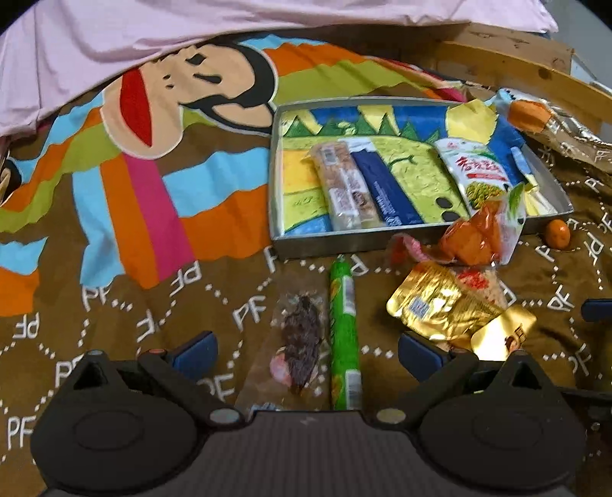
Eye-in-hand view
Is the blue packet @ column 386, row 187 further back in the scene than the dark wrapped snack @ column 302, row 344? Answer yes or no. Yes
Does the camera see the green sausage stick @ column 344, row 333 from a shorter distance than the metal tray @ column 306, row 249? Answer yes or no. Yes
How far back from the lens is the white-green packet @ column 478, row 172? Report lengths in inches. ~10.9 inches
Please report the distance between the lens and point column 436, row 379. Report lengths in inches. ~3.0 inches
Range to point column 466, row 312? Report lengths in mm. ~169 millimeters
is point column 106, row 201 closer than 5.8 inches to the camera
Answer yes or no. No
